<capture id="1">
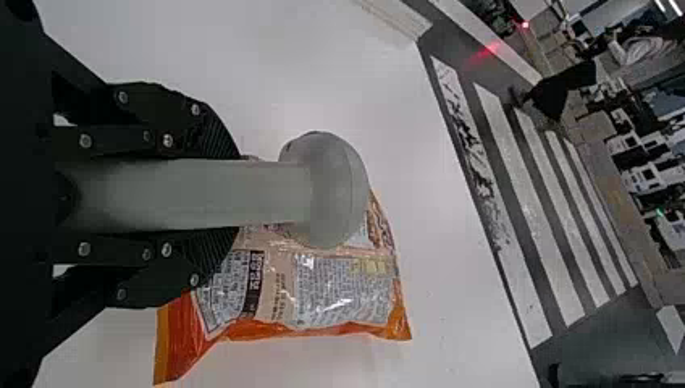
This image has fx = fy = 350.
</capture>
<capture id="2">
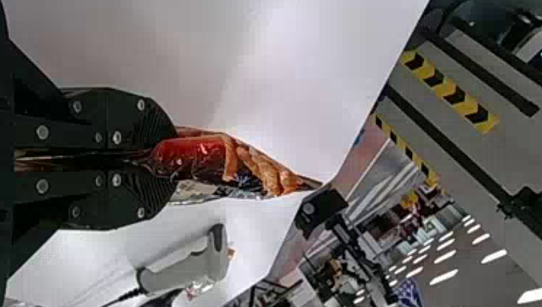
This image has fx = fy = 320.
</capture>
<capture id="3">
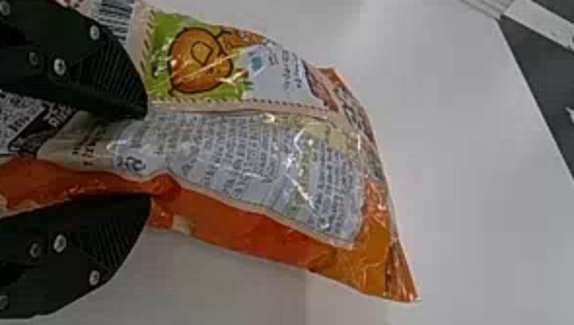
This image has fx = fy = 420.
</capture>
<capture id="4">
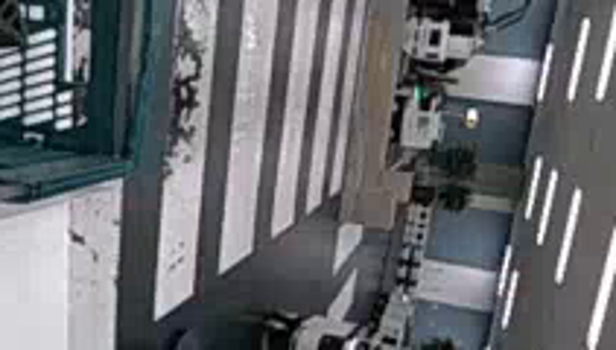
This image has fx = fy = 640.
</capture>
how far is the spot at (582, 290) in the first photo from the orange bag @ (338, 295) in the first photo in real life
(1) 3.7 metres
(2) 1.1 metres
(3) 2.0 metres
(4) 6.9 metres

1

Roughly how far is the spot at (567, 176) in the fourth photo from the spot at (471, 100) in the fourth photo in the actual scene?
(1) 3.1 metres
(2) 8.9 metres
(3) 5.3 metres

3

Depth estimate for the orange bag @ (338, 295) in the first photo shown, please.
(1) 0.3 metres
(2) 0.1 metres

1

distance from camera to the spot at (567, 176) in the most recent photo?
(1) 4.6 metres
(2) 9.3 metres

2

